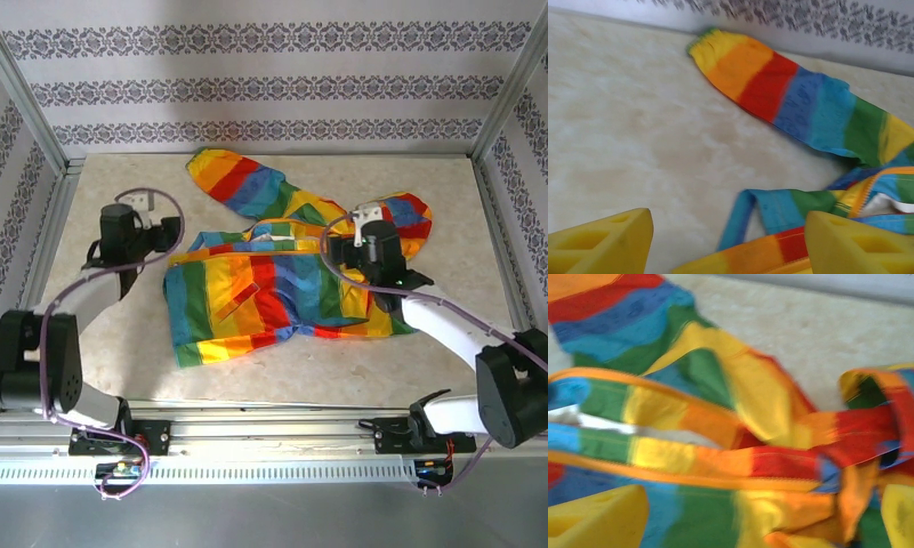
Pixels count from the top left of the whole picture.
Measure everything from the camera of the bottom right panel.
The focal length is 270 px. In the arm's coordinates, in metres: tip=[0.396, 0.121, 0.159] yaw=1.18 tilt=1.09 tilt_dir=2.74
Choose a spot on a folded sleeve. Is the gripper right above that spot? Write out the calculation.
Folded sleeve: at (904, 422)
Going straight down, the gripper lands at: (760, 547)
Error right in the picture ≈ 0.105 m
Error up in the picture ≈ 0.074 m
Picture right, in the arm's axes = (cos(yaw), sin(yaw)) = (cos(1.18), sin(1.18)) = (0.381, 0.925)
Picture up, in the arm's axes = (-sin(yaw), cos(yaw)) = (-0.925, 0.381)
Move = error right * picture right + error up * picture up = 0.105 * (0.381, 0.925) + 0.074 * (-0.925, 0.381) = (-0.028, 0.125) m
Target = tip + move = (0.396, 0.121) + (-0.028, 0.125) = (0.368, 0.246) m
Distance to move = sqrt((-0.028)^2 + 0.125^2) = 0.128 m
Lined up (within 0.02 m)? 0.128 >= 0.02, so no
